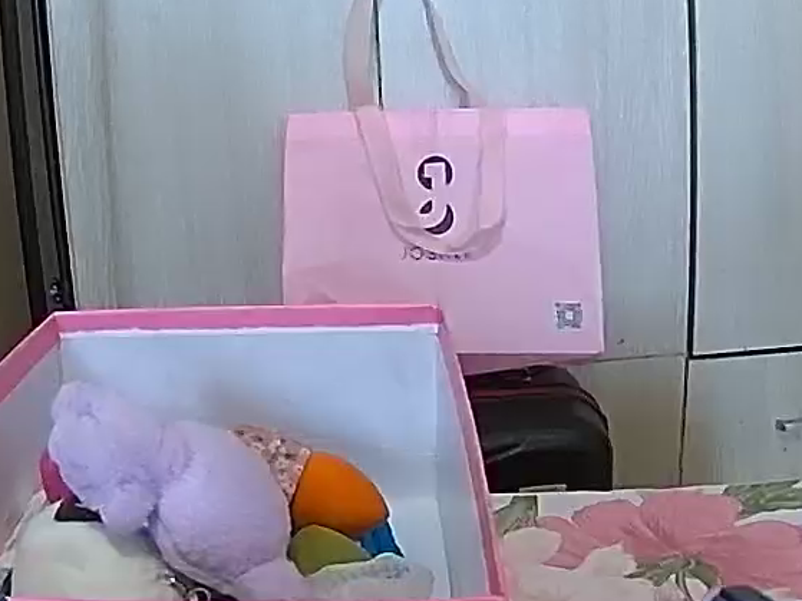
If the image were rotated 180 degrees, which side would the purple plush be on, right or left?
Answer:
Right.
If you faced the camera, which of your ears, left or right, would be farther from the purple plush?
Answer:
Left.
